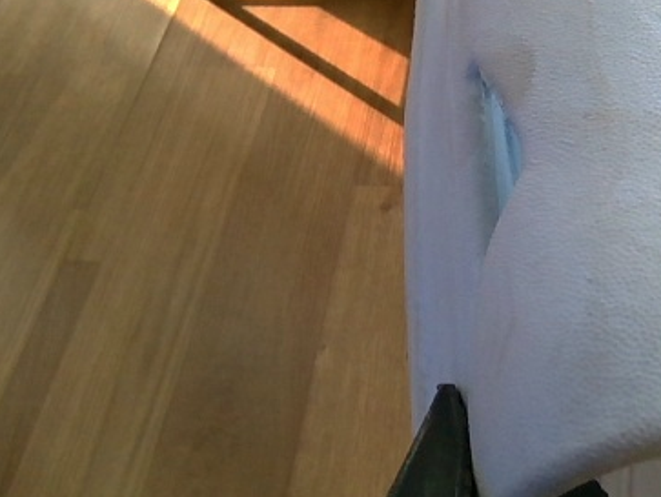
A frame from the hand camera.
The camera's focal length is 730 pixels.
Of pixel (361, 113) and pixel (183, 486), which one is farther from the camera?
Pixel (361, 113).

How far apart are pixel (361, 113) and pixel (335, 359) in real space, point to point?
24.9 centimetres.

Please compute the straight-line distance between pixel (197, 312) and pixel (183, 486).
14.2 centimetres.

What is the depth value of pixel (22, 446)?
59.1 centimetres.

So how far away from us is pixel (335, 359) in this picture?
57.6 centimetres.

